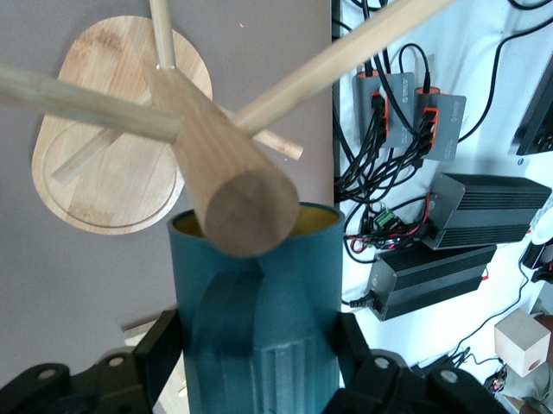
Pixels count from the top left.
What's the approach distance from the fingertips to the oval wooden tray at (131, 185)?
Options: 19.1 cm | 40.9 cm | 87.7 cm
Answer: 19.1 cm
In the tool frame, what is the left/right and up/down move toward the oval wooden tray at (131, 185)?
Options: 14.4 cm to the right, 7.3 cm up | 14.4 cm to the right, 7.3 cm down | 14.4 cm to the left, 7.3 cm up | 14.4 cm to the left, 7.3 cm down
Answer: 14.4 cm to the left, 7.3 cm up
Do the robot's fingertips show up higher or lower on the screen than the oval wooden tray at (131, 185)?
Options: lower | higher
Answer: lower
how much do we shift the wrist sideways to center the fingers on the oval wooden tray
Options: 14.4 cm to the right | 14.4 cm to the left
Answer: 14.4 cm to the left
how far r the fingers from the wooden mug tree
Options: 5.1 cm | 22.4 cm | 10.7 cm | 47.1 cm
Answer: 10.7 cm
